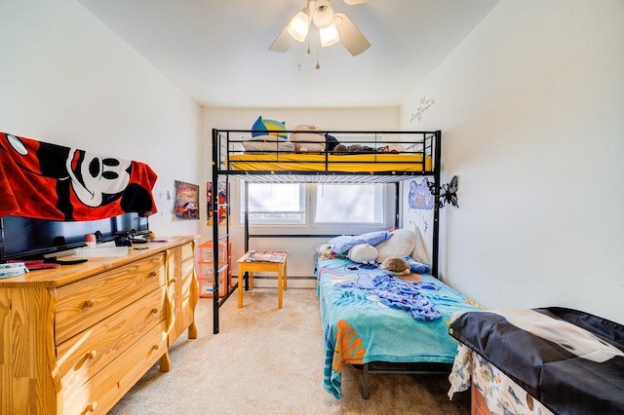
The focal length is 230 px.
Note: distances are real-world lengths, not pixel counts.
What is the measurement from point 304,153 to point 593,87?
6.24ft

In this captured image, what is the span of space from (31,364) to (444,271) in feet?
9.84

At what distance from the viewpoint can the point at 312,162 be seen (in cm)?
239

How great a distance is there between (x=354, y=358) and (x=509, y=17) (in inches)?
100

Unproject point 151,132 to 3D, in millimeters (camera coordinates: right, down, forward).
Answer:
(-1731, -815, 2535)

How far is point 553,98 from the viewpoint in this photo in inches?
51.9

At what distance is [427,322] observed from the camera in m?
1.62

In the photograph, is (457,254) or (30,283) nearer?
(30,283)

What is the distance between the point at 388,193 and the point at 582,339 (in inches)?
117

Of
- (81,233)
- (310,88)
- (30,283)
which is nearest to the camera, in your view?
(30,283)

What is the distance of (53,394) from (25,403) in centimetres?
14

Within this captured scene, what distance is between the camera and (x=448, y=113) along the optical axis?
236 centimetres

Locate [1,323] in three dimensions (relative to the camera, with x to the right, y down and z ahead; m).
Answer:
(-1.37, 0.51, 1.03)

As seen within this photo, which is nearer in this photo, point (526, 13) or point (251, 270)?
point (526, 13)

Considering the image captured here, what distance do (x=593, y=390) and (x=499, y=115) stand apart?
1.65 m

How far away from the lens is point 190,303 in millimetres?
2295

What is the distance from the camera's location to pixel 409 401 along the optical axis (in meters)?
1.60

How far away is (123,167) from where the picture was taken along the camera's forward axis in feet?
6.15

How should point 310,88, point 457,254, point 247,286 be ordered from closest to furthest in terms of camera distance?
point 457,254, point 310,88, point 247,286

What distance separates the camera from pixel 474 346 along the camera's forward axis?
1152 millimetres

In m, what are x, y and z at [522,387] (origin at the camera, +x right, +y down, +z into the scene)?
(0.81, 0.70, 0.91)

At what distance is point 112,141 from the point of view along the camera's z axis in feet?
6.66

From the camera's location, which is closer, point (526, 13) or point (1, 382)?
point (1, 382)
